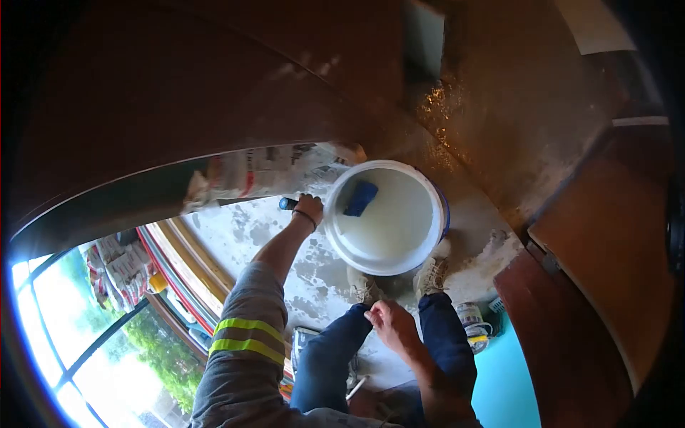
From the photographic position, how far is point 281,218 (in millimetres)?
939

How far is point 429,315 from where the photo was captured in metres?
0.60

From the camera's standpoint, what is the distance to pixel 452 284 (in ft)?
2.78

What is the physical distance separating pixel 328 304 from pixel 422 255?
66.4cm

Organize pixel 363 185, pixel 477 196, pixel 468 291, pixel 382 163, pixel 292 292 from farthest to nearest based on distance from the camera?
pixel 292 292 → pixel 468 291 → pixel 477 196 → pixel 363 185 → pixel 382 163

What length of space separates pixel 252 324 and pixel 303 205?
378 millimetres

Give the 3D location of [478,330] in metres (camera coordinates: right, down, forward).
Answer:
(0.515, 0.432, 0.674)

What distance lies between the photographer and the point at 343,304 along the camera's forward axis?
101.7 cm

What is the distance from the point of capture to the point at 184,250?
3.602 ft

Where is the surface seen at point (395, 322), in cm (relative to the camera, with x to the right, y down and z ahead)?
(9.3, 19.9, 39.1)

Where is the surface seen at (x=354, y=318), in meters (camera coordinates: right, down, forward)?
(0.022, 0.319, 0.666)

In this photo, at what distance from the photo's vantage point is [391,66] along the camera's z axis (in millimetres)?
340

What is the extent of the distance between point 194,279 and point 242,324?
1.23 m

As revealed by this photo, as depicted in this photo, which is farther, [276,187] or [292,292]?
[292,292]

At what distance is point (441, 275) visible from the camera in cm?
72.2

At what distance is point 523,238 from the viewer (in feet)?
2.29

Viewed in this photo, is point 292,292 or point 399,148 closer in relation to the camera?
point 399,148

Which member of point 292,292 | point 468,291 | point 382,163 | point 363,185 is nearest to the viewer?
point 382,163

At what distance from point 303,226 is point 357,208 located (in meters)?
0.16

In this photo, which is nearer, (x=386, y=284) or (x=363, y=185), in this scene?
(x=363, y=185)

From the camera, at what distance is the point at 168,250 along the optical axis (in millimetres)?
1099

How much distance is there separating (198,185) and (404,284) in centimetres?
84.8

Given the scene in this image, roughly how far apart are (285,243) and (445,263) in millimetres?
590
